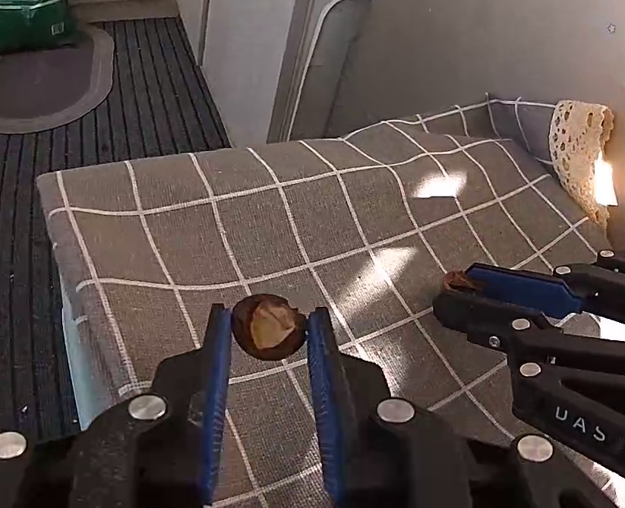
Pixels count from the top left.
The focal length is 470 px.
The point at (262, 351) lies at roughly 12 centimeters from the camera.
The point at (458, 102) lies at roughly 38 centimeters from the camera.
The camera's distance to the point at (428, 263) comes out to 23 centimeters.
